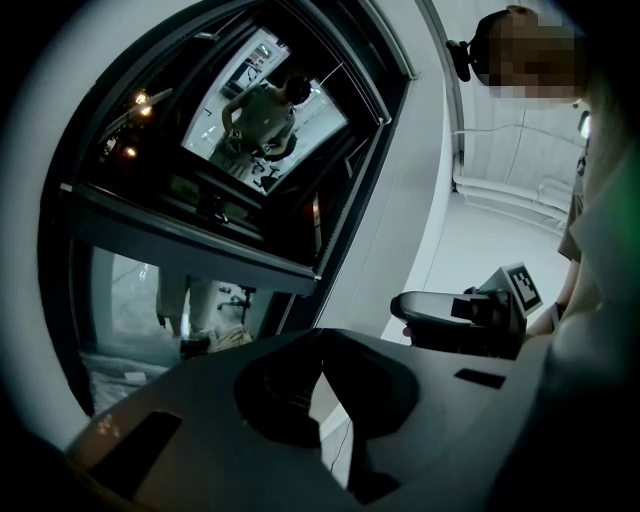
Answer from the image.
**Estimate how far from the lens the horizontal bar at pixel (201, 235) is. Answer in cm. Use a full sentence.**
The camera sees the horizontal bar at pixel (201, 235) at a depth of 26.3 centimetres.

**Figure out whether the point at (411, 130) or the point at (371, 319) is nearer the camera. Use a full sentence.**
Looking at the point at (371, 319) and the point at (411, 130), what sits nearer the lens is the point at (371, 319).

**How far from the camera would you say the point at (442, 185) is (cm)? Use a full sentence.**
In this image, the depth of the point at (442, 185) is roughly 53.9 centimetres.

